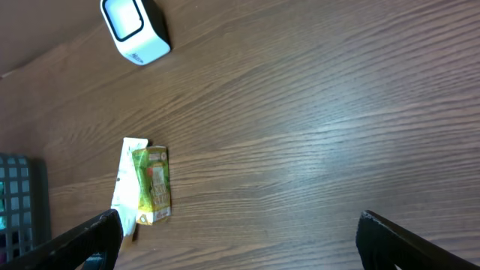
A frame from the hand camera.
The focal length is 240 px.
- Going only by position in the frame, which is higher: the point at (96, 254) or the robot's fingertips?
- The robot's fingertips.
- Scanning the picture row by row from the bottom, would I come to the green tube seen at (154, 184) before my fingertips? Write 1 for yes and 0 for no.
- 0.
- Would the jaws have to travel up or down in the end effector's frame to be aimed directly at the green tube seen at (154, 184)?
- Down.
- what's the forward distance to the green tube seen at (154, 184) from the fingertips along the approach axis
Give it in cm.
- About 27.9 centimetres.
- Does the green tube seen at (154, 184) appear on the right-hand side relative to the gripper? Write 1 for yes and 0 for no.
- 0
